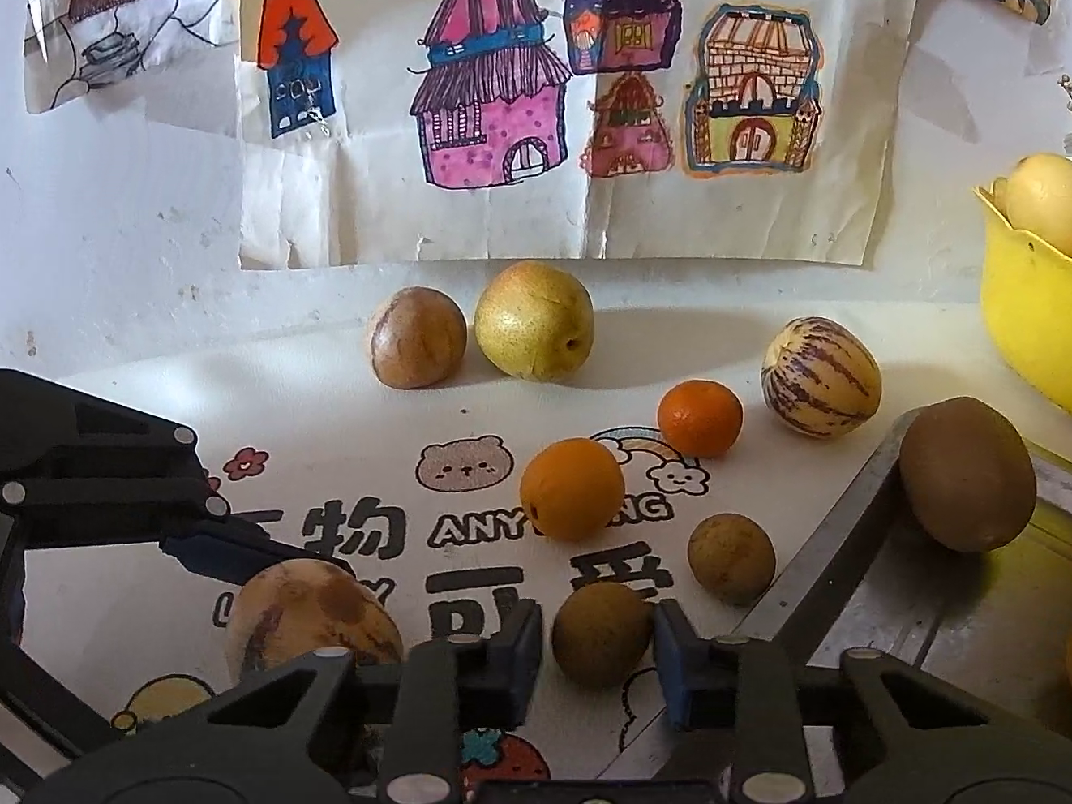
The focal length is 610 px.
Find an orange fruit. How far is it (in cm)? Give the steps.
Position in the image: (574, 486)
Edges: (527, 515), (616, 463)
Size in pixels = √((616 - 527)² + (515 - 463)²) = 103 px
Real size ≈ 3.3 cm
Distance = focal length × real size / size in pixels = 610 × 3.3 / 103 = 19.5 cm
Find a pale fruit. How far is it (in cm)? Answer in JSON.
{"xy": [533, 318], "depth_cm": 24.5}
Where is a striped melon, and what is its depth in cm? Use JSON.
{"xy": [822, 384], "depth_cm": 22.5}
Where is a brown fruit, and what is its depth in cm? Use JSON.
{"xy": [417, 336], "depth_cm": 25.7}
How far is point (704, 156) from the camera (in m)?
0.29
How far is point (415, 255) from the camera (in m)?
0.29
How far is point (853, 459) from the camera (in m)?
0.24
